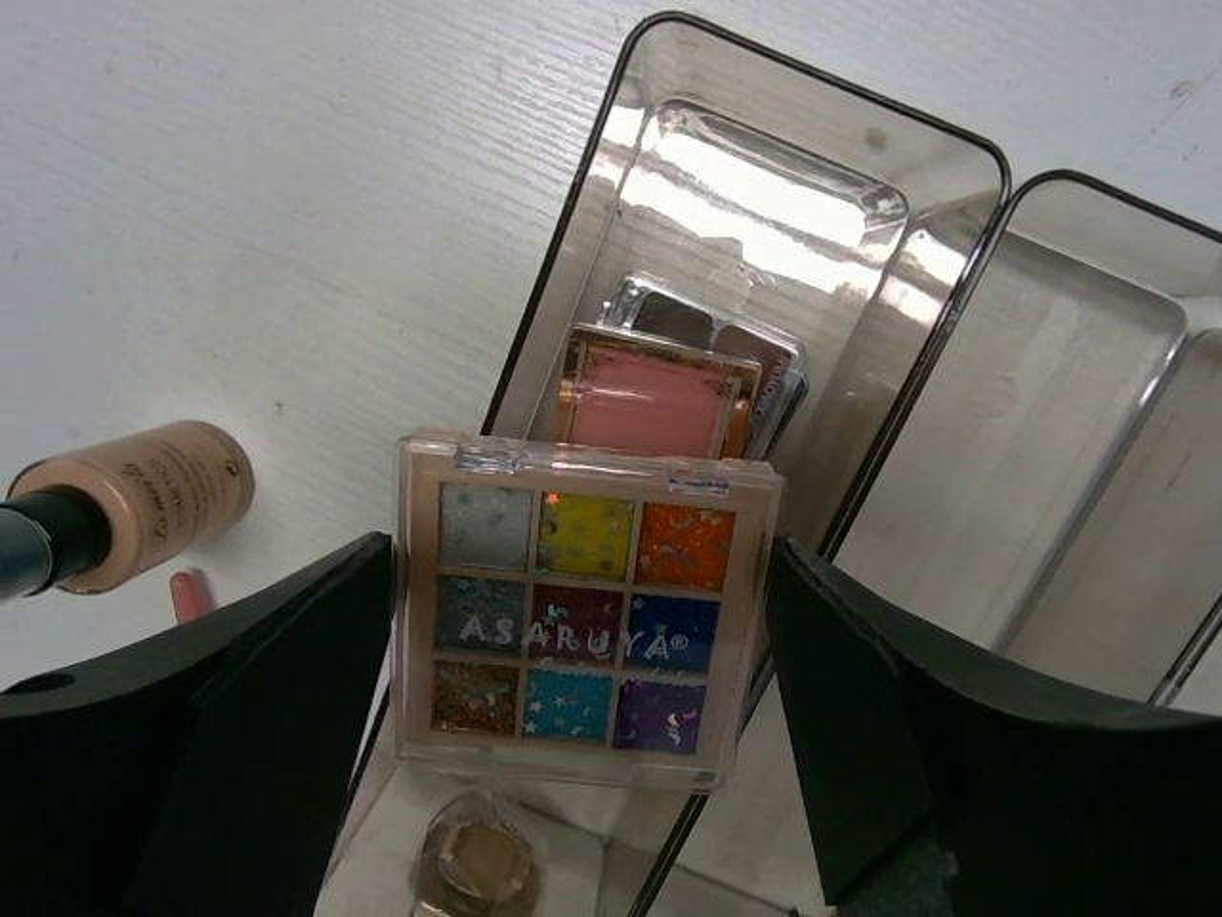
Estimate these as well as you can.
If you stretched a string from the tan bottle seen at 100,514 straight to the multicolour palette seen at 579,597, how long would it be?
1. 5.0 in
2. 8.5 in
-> 1.
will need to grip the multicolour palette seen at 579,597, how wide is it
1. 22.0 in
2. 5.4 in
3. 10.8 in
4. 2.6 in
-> 4.
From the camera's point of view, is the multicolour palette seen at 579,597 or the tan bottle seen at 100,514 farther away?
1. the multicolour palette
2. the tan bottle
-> 2.
